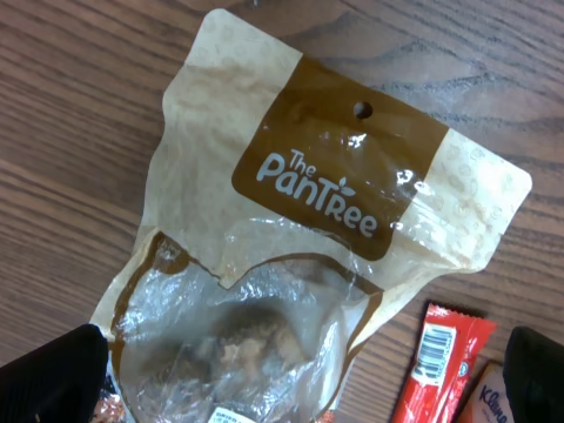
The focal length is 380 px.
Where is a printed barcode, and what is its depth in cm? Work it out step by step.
Pixel: (436, 346)
Endpoints: (418, 350), (449, 358)
Size in the image = √((449 − 418)² + (358 − 350)²) = 32 px
Real size ≈ 1.5 cm
Depth = focal length × real size ÷ size in the image = 380 × 1.5 ÷ 32 = 17.8 cm
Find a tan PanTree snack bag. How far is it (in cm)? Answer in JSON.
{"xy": [327, 200], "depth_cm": 15.4}
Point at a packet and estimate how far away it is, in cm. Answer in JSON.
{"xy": [457, 333], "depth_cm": 18.8}
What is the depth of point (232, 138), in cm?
15.5
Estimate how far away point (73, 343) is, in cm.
7.8
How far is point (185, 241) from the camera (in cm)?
17.3
